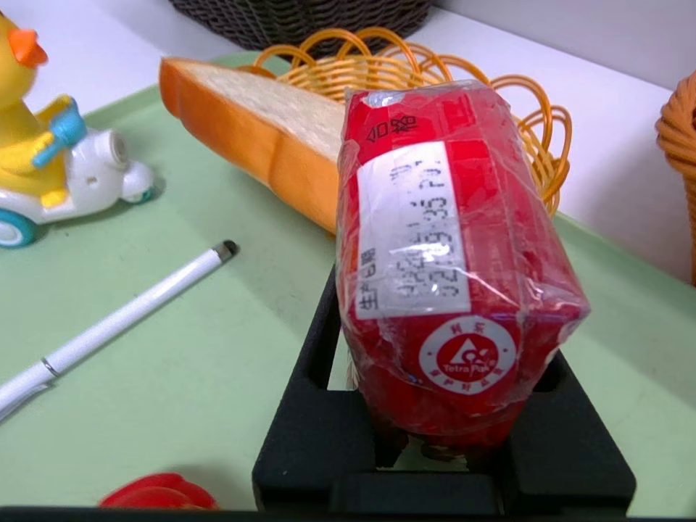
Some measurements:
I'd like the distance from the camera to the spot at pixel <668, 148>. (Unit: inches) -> 5.4
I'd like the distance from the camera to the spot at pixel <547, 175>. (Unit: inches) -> 7.4
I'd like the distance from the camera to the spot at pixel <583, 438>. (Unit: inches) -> 2.9
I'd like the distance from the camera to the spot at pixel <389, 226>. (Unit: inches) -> 2.4
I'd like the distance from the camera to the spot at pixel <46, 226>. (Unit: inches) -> 10.5
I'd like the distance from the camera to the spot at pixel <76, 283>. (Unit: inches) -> 9.3
